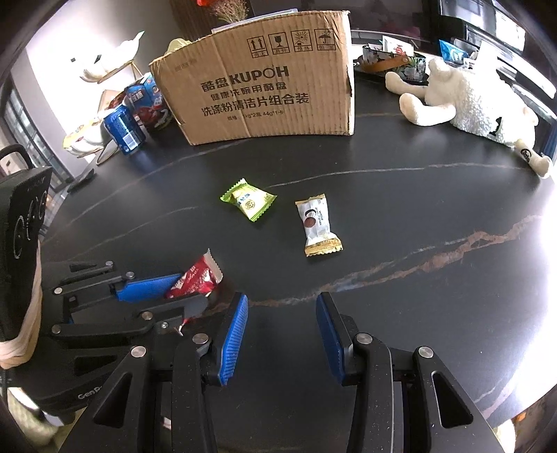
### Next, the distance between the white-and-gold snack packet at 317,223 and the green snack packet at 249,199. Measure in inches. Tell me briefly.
~2.5 inches

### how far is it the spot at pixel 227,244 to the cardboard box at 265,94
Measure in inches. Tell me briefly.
Roughly 6.4 inches.

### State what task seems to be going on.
A robot seems to be picking up small snack packets from the table, with a red one at the left gripper.

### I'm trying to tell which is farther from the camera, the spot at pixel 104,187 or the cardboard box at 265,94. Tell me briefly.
The spot at pixel 104,187 is the farther one.

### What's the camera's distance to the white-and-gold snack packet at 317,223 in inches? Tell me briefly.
The depth is 6.1 inches.

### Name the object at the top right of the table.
It is a white plush toy.

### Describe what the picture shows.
A dark, veined tabletop holds small snack packets, a cardboard box, a blue can and a white plush toy, with black robot grippers with blue-tipped fingers in the foreground.

